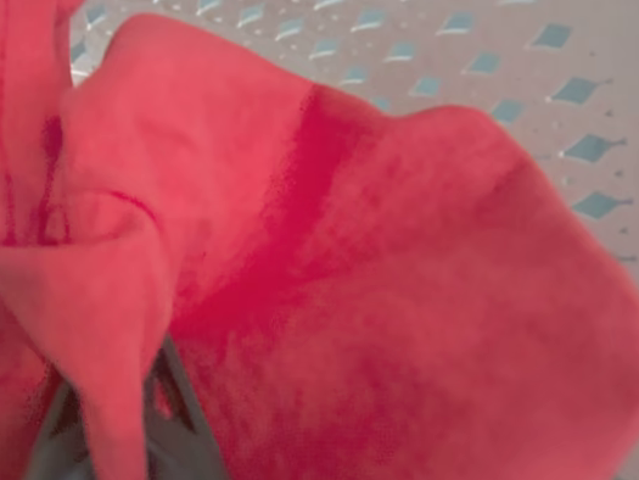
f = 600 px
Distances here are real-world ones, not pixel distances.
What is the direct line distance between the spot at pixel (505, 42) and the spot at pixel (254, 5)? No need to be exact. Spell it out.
six centimetres
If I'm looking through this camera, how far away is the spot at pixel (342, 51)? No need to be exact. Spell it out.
sixteen centimetres
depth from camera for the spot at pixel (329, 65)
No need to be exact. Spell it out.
seventeen centimetres
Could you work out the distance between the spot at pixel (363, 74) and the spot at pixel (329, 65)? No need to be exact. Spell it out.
one centimetre
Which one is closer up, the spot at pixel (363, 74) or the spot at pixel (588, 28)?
the spot at pixel (588, 28)
